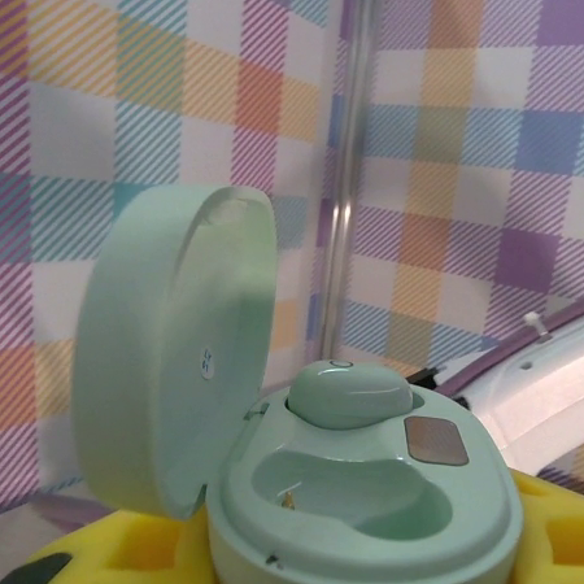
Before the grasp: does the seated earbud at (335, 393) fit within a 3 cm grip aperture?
yes

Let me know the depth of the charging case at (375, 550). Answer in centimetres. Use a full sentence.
Measured from the camera, the charging case at (375, 550) is 5.4 cm away.

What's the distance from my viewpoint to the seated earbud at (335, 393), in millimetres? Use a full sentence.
Along the camera's viewing axis, the seated earbud at (335, 393) is 82 mm out.

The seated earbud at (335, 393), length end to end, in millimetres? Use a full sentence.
The longest measurement of the seated earbud at (335, 393) is around 21 mm.

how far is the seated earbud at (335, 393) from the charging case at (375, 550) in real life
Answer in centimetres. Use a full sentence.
The seated earbud at (335, 393) lies at a distance from the charging case at (375, 550) of about 3.1 cm.

